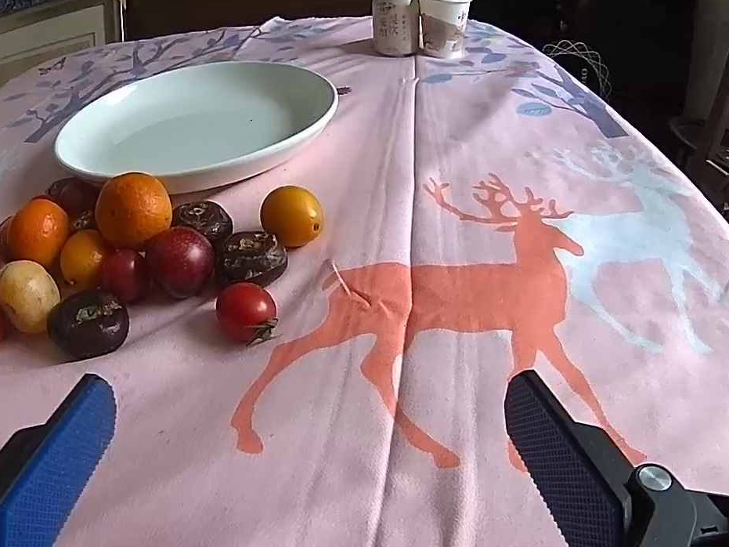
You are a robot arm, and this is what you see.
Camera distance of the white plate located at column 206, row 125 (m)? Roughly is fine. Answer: 0.45
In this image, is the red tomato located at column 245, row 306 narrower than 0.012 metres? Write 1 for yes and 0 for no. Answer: 0
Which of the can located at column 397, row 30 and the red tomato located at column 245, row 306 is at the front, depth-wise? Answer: red tomato
